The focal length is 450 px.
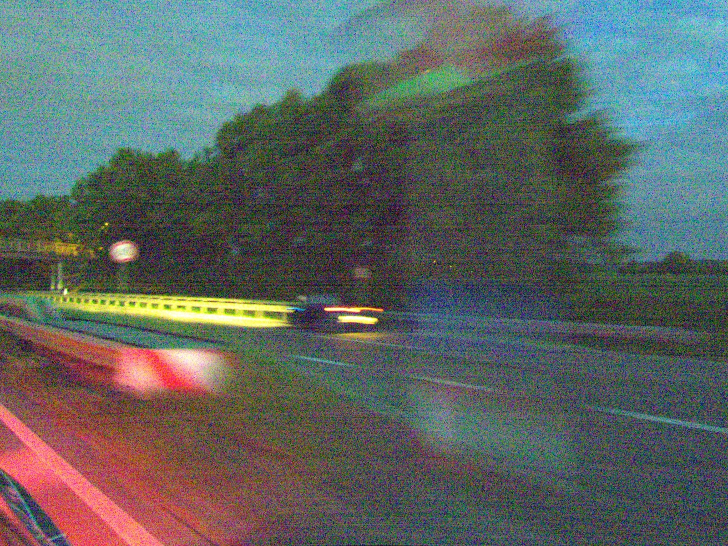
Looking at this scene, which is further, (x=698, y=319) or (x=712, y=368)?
(x=698, y=319)

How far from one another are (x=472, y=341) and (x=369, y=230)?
33.2ft

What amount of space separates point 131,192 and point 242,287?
16.1 metres

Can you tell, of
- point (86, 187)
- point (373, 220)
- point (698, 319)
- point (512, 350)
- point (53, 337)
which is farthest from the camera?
point (86, 187)

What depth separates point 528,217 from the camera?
16063 millimetres

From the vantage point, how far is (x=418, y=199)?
20.0m

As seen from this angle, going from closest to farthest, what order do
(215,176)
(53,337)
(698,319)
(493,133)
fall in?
(493,133) → (53,337) → (698,319) → (215,176)

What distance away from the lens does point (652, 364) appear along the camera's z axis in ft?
32.4

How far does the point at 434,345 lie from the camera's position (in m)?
12.6

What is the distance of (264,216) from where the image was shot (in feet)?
94.0

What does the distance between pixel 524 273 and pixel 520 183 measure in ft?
13.1

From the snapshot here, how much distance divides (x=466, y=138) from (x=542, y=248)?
1614cm

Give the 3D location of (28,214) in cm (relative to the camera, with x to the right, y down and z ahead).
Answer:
(-4551, -774, 6329)

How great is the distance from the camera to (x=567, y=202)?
15.6 metres

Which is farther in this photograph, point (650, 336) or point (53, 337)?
point (650, 336)

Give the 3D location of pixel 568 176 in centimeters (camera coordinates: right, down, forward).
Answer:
(699, -320, 1522)

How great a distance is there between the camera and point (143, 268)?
43.8 metres

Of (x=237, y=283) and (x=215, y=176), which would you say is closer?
(x=215, y=176)

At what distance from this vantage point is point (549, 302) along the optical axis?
17.1 metres

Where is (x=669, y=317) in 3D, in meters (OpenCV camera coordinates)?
(10.60, 1.50, 15.35)

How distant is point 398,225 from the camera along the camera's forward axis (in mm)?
23649

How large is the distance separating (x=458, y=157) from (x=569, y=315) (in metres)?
16.4

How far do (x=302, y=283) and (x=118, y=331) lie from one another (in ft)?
71.3
